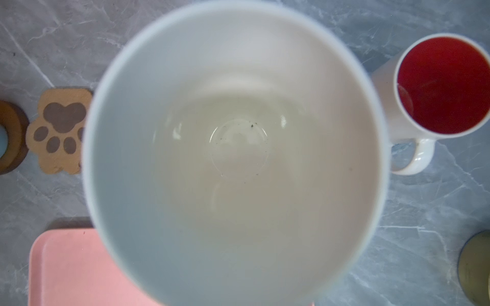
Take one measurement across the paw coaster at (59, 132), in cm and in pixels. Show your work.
Real span ≈ 12.2 cm
Opposite edges: (50, 174), (63, 88)
Span in pixels = √((63 - 50)² + (174 - 88)²) = 87 px
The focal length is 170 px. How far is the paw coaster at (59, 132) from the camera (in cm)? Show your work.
Distance = focal length · real span / span in pixels = 170 · 12.2 / 87 = 23.8 cm
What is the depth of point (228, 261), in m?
0.074
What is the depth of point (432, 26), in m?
0.235
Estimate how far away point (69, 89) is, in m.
0.259
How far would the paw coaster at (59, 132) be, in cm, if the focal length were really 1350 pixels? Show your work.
Distance = focal length · real span / span in pixels = 1350 · 12.2 / 87 = 189.3 cm
